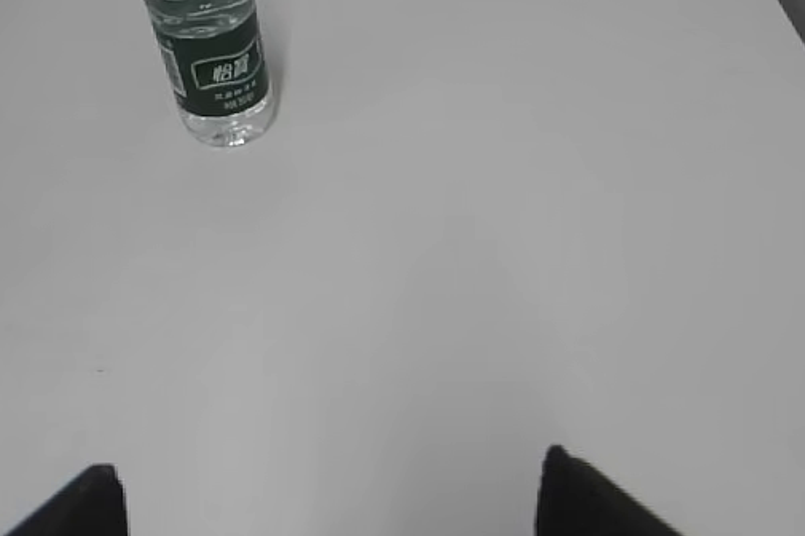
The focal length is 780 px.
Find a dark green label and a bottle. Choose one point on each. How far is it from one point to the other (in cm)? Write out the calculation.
Dark green label: at (215, 74), depth: about 44.5 cm
Bottle: at (204, 26), depth: about 42.3 cm
Gap across the image: about 1.8 cm
Depth gap = 44.5 - 42.3 = 2.2 cm
Straight-line distance = sqrt(gap across the image^2 + depth gap^2) = sqrt(1.8^2 + 2.2^2) = 2.8 cm
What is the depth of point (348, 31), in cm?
55.2
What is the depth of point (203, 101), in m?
0.46
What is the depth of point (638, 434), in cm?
36.4
